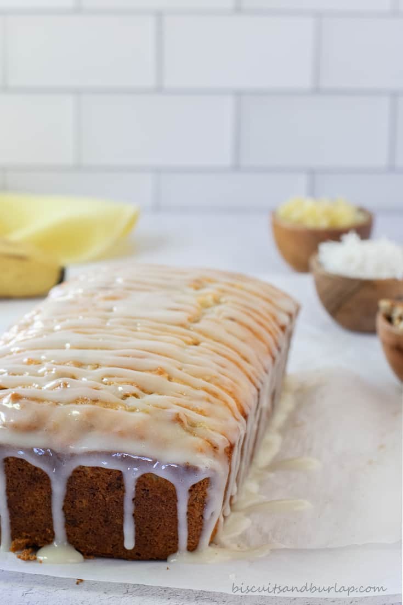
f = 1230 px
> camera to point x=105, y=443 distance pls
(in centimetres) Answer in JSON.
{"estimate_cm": 72.2}
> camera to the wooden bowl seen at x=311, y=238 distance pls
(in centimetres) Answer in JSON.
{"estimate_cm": 108.7}
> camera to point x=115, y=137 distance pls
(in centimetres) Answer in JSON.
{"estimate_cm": 126.3}
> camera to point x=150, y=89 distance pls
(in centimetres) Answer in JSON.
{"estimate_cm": 124.5}
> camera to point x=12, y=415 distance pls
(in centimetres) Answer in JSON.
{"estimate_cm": 72.8}
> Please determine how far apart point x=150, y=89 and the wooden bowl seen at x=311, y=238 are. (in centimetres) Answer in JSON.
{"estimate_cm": 26.9}
